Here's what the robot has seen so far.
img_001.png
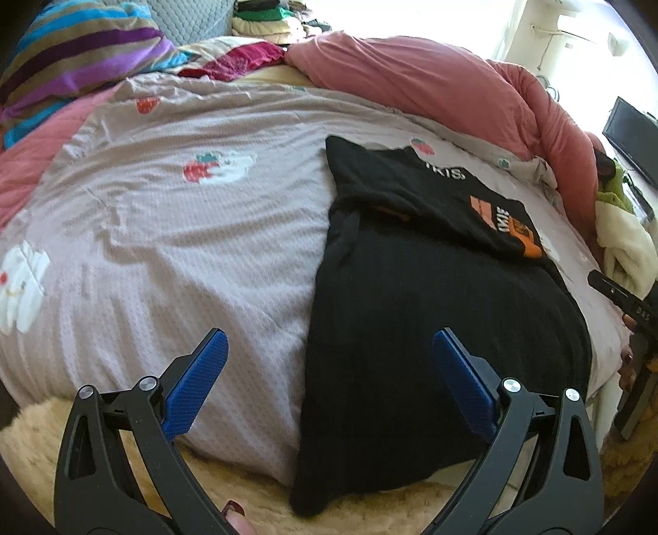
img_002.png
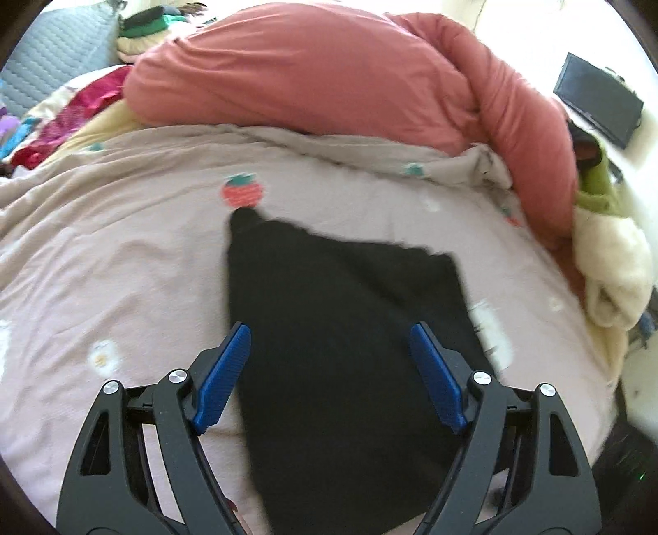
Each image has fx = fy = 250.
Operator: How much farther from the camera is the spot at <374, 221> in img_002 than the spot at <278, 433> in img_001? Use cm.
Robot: 19.3cm
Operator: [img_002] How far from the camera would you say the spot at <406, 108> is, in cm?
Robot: 34.3cm
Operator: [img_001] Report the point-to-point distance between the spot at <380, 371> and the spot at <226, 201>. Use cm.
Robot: 21.3cm
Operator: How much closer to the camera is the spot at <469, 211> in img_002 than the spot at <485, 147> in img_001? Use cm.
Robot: 12.2cm
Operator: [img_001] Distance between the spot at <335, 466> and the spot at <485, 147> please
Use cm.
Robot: 70.6cm
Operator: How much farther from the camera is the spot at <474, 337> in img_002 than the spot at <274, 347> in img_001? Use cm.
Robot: 5.6cm
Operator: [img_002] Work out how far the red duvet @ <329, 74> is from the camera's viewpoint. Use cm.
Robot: 29.9cm
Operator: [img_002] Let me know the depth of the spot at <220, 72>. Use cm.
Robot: 28.1cm
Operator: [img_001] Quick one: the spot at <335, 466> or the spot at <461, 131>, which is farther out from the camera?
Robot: the spot at <461, 131>
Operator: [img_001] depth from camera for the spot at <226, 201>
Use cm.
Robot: 24.2cm
